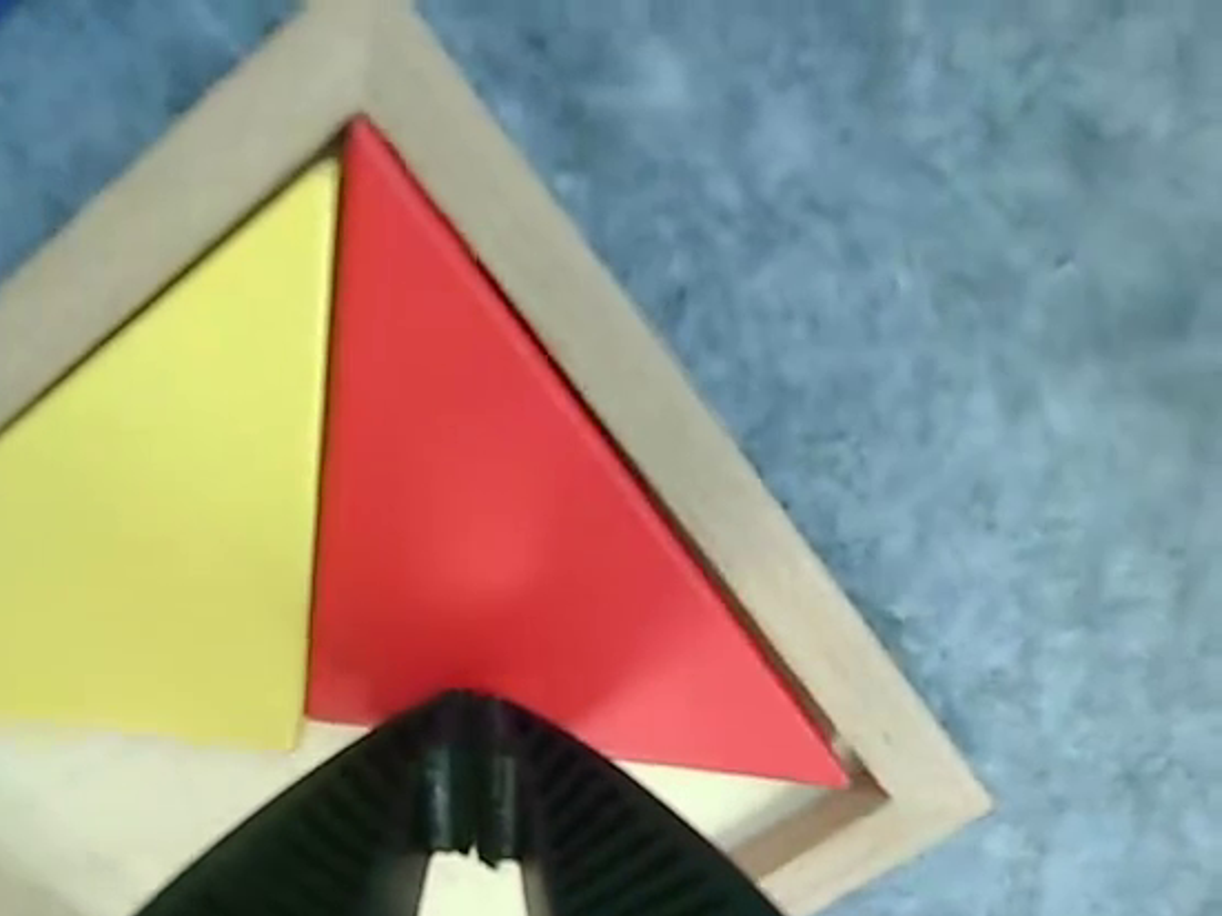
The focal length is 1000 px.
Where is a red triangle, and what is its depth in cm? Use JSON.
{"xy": [500, 560], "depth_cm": 11.2}
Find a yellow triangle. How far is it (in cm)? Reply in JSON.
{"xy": [105, 575], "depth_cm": 11.0}
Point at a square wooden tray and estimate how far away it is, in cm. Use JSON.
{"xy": [21, 841], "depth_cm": 13.3}
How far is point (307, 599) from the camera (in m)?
0.112
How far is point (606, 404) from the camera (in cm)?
10.5
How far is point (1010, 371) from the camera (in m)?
0.112
